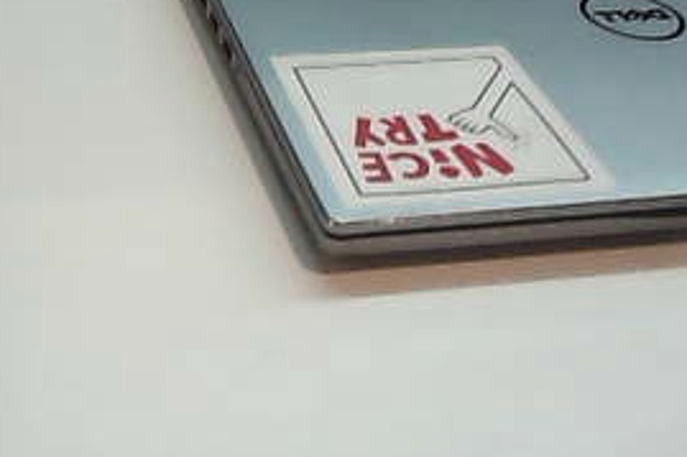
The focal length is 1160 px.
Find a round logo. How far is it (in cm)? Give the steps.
Location: (621, 14)
Edges: (583, 16), (683, 16)
Apparent size = 683 - 583 = 100 px
True size ≈ 4.1 cm
Distance from the camera = focal length · true size / apparent size = 1160 · 4.1 / 100 = 47.6 cm
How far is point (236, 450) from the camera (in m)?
0.29
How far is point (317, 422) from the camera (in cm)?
30.2
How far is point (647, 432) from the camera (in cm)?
30.6
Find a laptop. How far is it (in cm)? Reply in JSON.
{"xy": [468, 77], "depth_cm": 41.2}
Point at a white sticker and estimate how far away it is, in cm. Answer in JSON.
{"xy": [402, 121], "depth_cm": 38.5}
